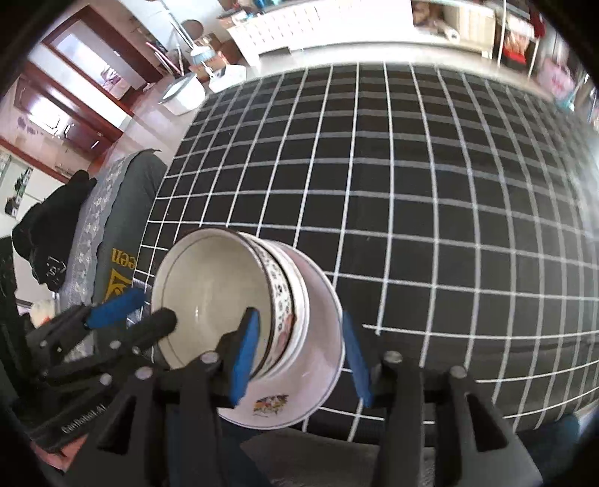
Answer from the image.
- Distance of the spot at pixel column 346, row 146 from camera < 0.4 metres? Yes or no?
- Yes
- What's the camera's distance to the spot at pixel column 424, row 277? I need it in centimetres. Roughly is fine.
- 21 centimetres
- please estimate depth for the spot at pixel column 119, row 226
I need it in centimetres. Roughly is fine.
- 49 centimetres
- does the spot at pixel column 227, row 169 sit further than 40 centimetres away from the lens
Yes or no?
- No
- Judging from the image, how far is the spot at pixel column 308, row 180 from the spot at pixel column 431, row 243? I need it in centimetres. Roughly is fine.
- 17 centimetres
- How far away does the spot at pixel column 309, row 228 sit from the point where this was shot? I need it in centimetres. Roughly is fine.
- 27 centimetres
